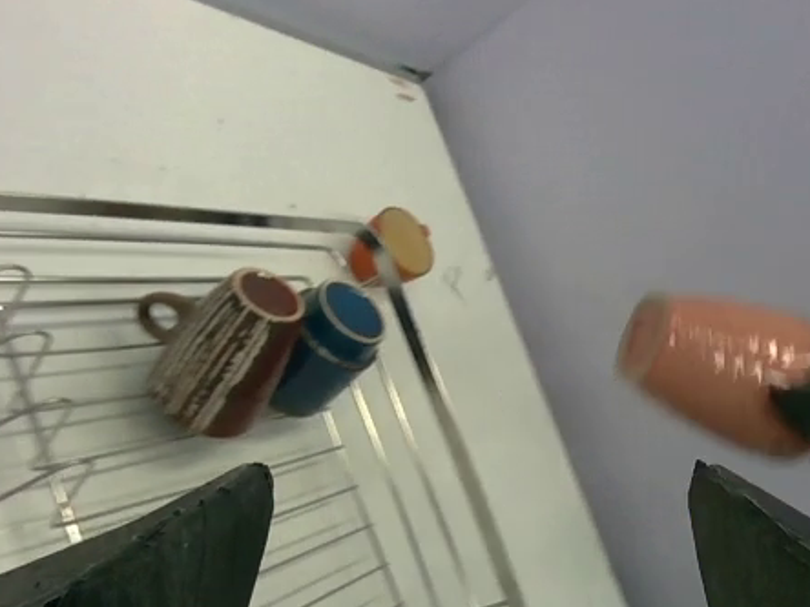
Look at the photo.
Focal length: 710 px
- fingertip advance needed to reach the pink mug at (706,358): 13.8 centimetres
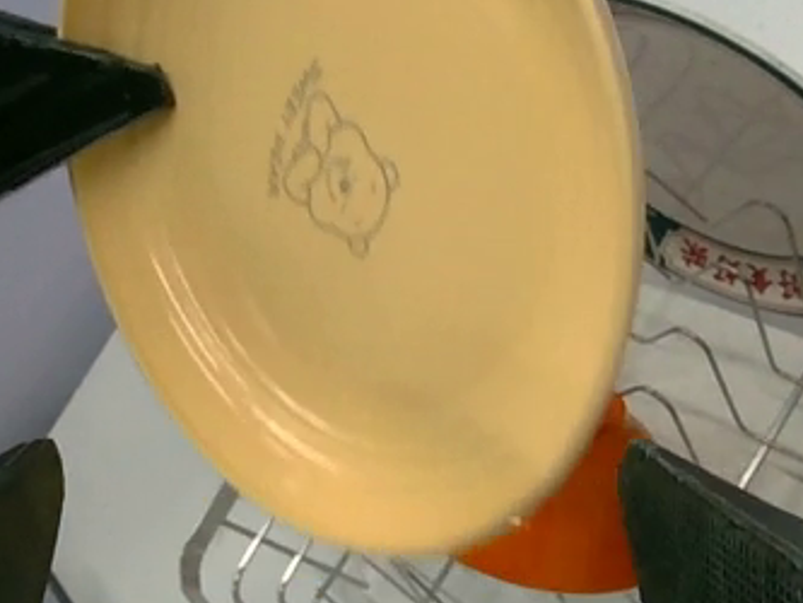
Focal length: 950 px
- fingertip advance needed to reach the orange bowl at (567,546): 8.1 centimetres
